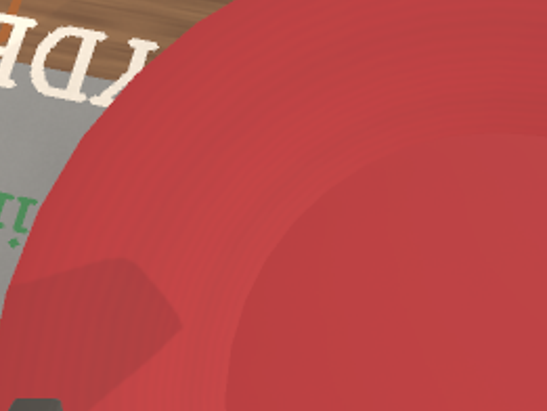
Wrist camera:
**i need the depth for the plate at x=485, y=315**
I'd estimate 19.7 centimetres.

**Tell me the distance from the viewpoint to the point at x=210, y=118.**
The camera is 20.3 centimetres from the point at x=210, y=118.

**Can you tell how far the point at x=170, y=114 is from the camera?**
The depth is 20.2 centimetres.

